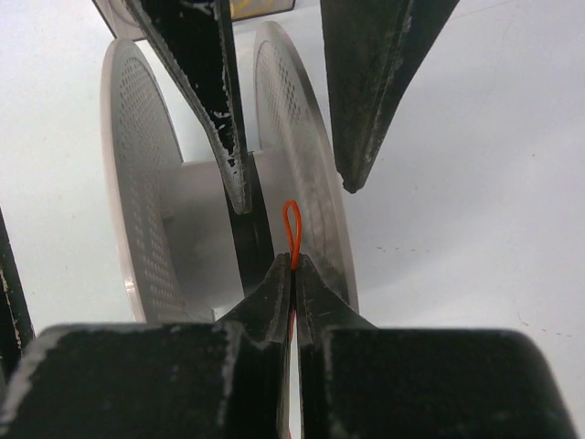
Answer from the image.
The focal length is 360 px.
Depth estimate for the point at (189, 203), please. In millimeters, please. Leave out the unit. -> 160
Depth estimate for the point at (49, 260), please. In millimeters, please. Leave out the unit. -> 277
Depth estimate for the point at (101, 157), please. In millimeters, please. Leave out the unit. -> 290
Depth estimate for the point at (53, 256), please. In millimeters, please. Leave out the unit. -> 278
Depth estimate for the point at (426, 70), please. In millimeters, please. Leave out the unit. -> 341
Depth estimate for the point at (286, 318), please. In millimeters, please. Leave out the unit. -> 85
